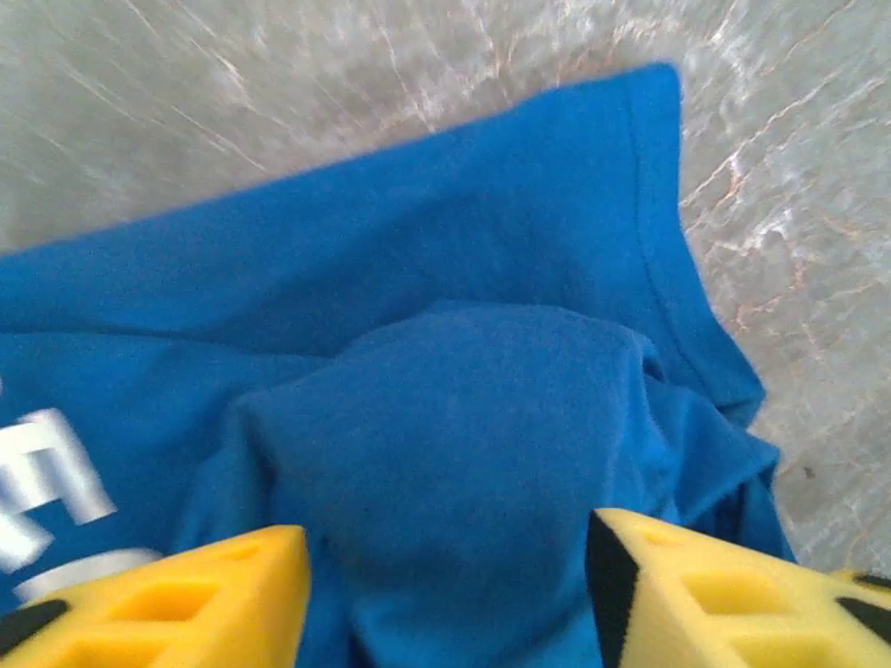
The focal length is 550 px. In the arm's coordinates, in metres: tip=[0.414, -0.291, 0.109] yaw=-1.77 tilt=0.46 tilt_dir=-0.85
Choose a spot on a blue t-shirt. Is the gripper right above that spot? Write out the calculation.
Blue t-shirt: at (460, 418)
Spot straight below the gripper: (436, 522)
Gap right in the picture ≈ 0.008 m
Gap up in the picture ≈ 0.016 m
Picture right, in the arm's axes = (cos(yaw), sin(yaw)) = (cos(-1.77), sin(-1.77)) = (-0.198, -0.980)
Picture up, in the arm's axes = (-sin(yaw), cos(yaw)) = (0.980, -0.198)
Move = gap right · picture right + gap up · picture up = 0.008 · (-0.198, -0.980) + 0.016 · (0.980, -0.198) = (0.014, -0.011) m
Target = tip + move = (0.414, -0.291) + (0.014, -0.011) = (0.428, -0.302) m
Distance to move = √(0.014² + (-0.011)²) = 0.018 m
Lined up (within 0.02 m)? 0.018 < 0.02, so yes
